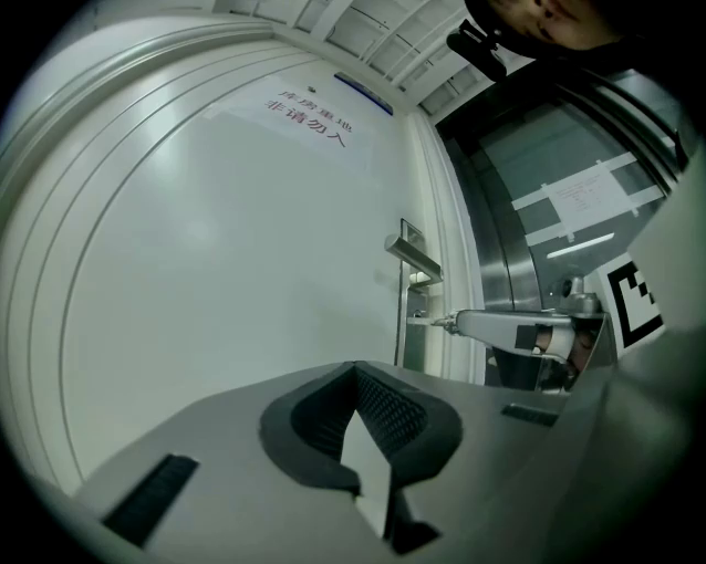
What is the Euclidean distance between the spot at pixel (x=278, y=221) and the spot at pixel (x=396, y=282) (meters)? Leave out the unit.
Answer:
0.205
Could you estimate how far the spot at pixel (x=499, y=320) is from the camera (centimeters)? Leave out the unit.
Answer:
11.3
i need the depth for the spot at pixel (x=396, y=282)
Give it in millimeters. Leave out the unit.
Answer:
282
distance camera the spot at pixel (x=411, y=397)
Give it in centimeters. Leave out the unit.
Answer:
6.4
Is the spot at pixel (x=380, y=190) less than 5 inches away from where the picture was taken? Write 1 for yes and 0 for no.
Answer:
0
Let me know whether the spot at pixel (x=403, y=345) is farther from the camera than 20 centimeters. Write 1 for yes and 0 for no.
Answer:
1
